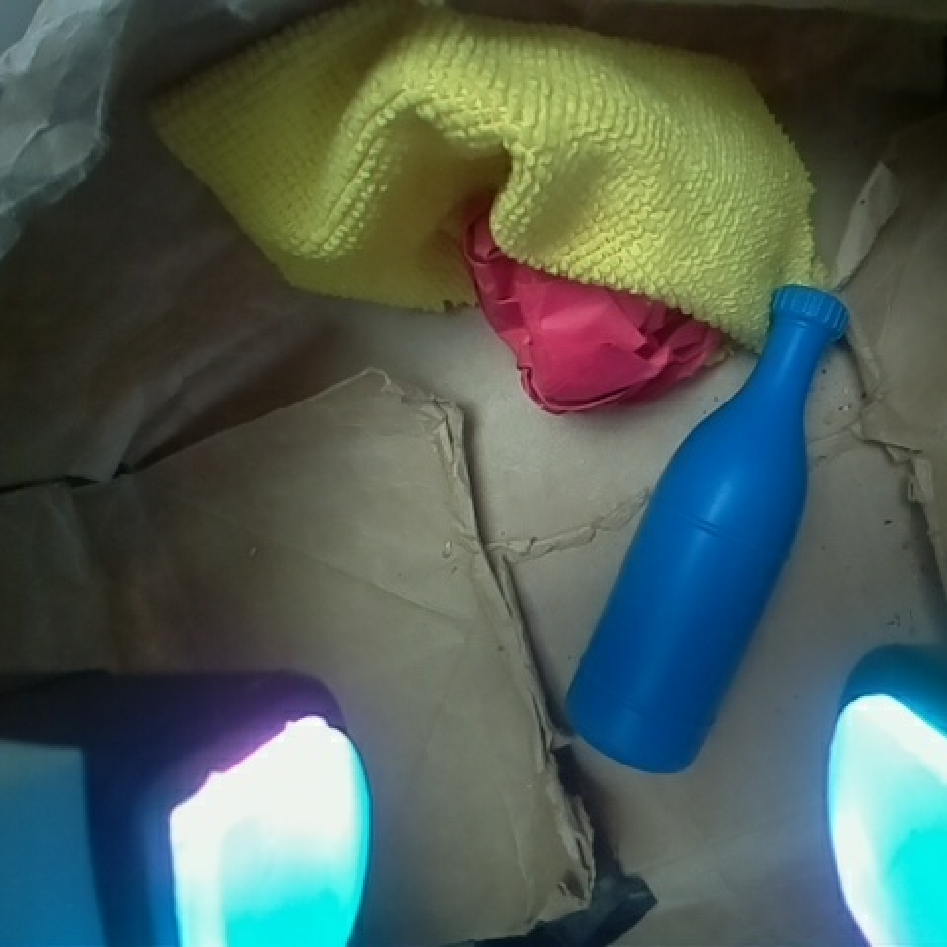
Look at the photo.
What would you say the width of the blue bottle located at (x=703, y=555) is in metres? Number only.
0.034
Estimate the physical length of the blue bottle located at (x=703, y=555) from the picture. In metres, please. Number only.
0.117
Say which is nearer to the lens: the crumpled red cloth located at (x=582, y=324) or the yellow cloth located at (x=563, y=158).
yellow cloth
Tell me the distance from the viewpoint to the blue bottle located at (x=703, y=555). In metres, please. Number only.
0.146
